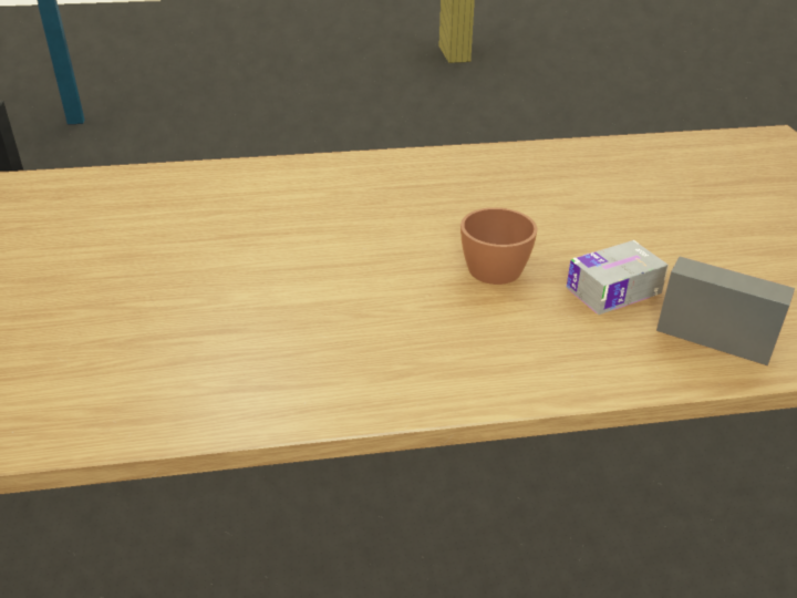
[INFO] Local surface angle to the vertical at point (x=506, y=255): 6°
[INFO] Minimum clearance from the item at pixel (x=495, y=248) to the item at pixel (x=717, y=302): 18.3 centimetres
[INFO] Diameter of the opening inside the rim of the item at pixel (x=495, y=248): 9.4 centimetres
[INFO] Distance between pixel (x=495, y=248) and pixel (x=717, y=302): 27.9 centimetres
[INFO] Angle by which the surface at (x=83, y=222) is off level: 0°
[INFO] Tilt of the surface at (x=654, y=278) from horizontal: 90°
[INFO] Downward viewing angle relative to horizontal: 36°
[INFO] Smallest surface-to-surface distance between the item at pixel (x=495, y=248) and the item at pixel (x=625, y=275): 5.3 centimetres
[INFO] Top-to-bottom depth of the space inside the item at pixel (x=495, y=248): 6.7 centimetres
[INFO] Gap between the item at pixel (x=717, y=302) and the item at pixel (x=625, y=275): 3.8 centimetres
